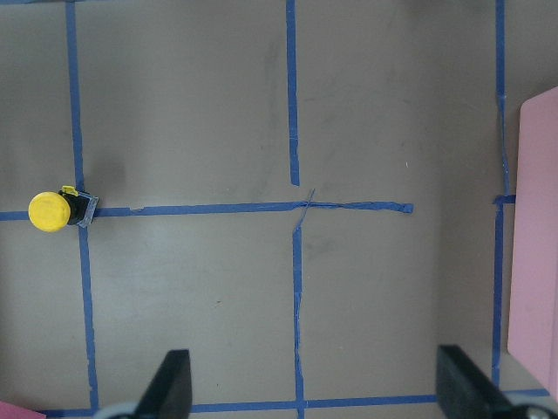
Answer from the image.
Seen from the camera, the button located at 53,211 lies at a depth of 379 millimeters.
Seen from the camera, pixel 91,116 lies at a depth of 449 millimeters.
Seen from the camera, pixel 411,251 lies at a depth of 467 millimeters.
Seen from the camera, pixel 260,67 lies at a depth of 448 millimeters.
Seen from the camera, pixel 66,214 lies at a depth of 385 millimeters.
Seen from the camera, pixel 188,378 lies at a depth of 144 millimeters.
